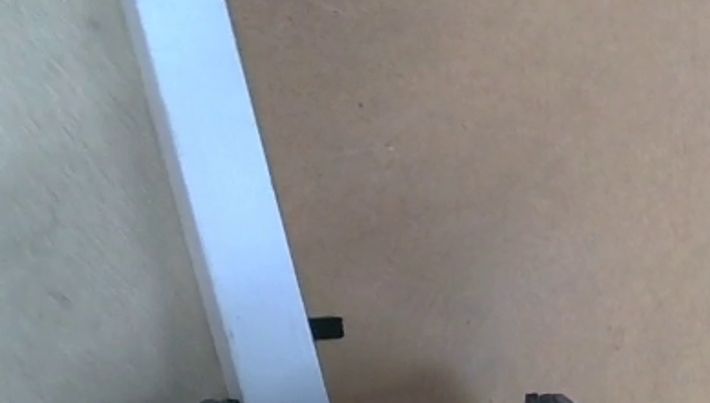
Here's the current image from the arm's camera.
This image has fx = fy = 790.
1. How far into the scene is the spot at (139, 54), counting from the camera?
14.7 centimetres.
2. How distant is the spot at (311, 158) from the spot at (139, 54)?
3.6 centimetres.
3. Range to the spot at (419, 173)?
16.3 centimetres.
